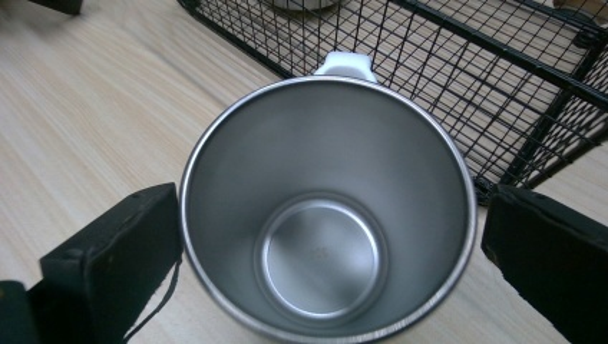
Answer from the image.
(1) If I drew a straight line from the point at column 452, row 215 to the steel cup near column 326, row 215, how long would it be (cm)? A rough figure will do.
Solution: 5 centimeters.
(2) how far away is the steel cup near column 326, row 215 from the camera in this shot
Report lengths in cm. A rough figure will do.
Solution: 13 centimeters.
(3) How far away from the viewer does the point at column 311, row 42 sit (cm)? A rough figure will do.
Solution: 26 centimeters.
(4) Judging by depth only, is the point at column 357, row 252 nearer to the viewer than the point at column 452, row 215? Yes or no?
Solution: No.
(5) Which object, the point at column 151, row 118 or the point at column 352, row 96, has more distance to the camera?
Solution: The point at column 151, row 118.
(6) The point at column 528, row 273: more than 4.8 centimeters from the lens or not? Yes or no?
Solution: Yes.
(7) Find the distance between the point at column 212, row 66 and the camera. Report lengths in cm. A rough figure will do.
Solution: 26 centimeters.
